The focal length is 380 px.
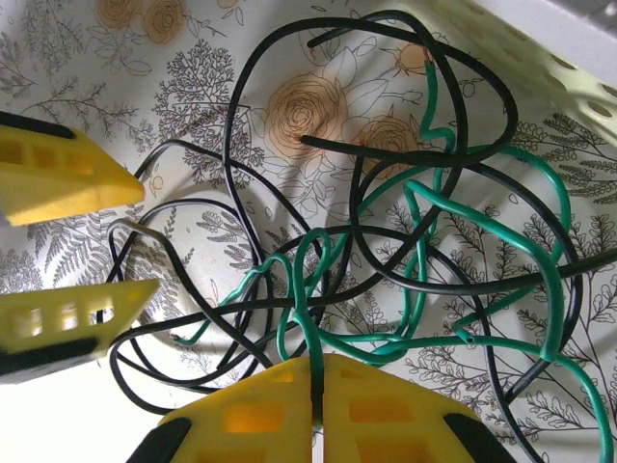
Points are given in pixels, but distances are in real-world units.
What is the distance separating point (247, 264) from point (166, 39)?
13.3 centimetres

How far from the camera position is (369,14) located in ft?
0.509

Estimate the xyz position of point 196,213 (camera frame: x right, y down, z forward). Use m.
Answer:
(-0.060, -0.009, 0.195)

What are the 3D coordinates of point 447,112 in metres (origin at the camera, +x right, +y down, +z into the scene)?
(0.053, -0.046, 0.146)

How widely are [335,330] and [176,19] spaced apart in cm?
18.2

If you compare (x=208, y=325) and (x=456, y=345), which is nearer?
(x=456, y=345)

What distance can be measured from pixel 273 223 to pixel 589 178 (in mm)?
124

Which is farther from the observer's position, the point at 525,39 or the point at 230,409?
the point at 525,39

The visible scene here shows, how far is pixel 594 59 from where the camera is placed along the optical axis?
6.4cm

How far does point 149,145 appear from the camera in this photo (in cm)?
20.8

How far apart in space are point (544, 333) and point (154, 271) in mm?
185

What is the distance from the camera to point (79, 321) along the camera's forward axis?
133 millimetres

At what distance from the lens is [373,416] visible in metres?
0.072

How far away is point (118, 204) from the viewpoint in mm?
178

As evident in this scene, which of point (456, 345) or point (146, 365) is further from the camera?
point (146, 365)

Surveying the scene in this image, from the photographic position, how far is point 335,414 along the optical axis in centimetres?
6.4

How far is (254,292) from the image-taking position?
17.9cm
